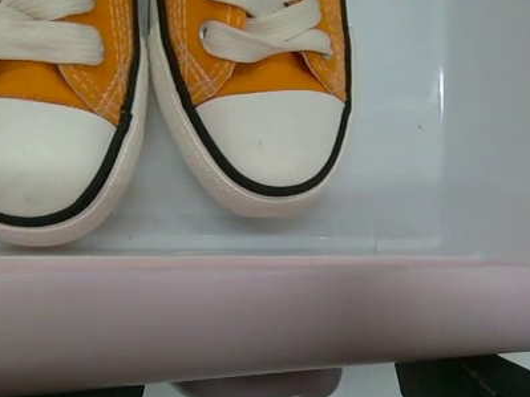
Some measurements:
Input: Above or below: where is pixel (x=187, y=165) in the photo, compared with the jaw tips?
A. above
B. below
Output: A
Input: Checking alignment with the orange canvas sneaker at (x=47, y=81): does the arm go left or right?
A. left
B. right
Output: A
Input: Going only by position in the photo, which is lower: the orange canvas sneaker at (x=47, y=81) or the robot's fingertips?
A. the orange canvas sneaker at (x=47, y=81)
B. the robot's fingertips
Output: B
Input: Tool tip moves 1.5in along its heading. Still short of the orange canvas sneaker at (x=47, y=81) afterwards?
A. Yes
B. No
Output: A
